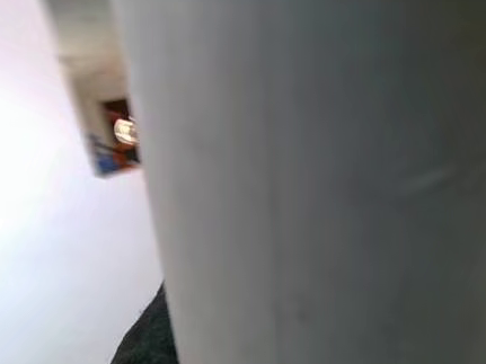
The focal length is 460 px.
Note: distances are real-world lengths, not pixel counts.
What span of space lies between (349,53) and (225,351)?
0.133ft

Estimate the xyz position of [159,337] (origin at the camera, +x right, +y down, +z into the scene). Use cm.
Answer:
(-1.3, 2.4, 7.0)

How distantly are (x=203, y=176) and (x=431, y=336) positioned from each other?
32 millimetres

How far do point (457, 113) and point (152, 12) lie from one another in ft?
0.113

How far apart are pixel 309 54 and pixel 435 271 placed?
1.05 inches

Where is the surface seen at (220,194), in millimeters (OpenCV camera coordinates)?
(-3, 1, 53)

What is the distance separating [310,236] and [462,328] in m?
0.021

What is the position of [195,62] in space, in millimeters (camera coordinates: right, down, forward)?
(-5, -13, 50)

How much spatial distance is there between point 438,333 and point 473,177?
19 millimetres

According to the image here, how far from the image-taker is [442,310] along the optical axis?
4.9 centimetres

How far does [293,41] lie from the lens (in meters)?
0.044

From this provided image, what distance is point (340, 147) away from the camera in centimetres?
4.5

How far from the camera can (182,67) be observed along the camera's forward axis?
51 millimetres

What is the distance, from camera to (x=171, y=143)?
0.056 meters

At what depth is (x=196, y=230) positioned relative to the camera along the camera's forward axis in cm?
5.7

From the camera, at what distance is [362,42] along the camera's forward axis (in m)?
0.042

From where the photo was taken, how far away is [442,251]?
0.047 m

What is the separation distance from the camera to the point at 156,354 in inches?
2.67
